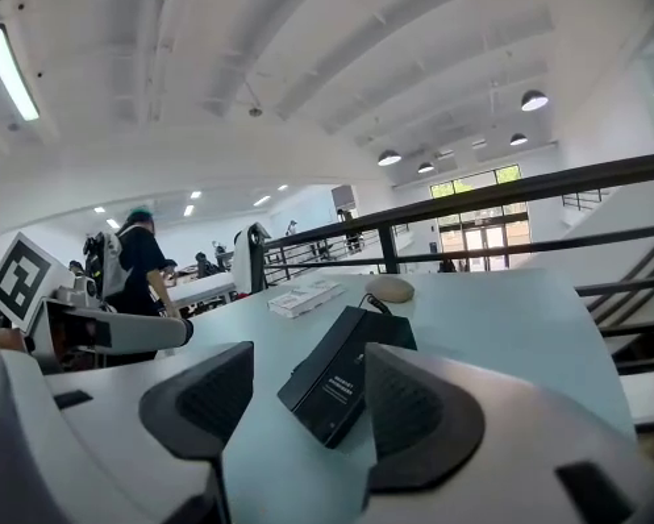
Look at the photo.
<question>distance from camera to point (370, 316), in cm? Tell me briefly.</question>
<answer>About 31.6 cm from the camera.</answer>
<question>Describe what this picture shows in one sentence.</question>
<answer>A gripper with two dark-padded fingers reaches toward a black box on a pale table, in a large white room with black railings and a person standing in the background.</answer>
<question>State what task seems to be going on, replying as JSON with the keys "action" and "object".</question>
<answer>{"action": "grasping or placing", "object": "black box"}</answer>
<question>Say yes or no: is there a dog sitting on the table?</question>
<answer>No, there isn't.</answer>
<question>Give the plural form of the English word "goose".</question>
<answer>The plural of "goose" is "geese".</answer>
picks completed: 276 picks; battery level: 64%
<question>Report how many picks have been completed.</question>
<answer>276 picks</answer>
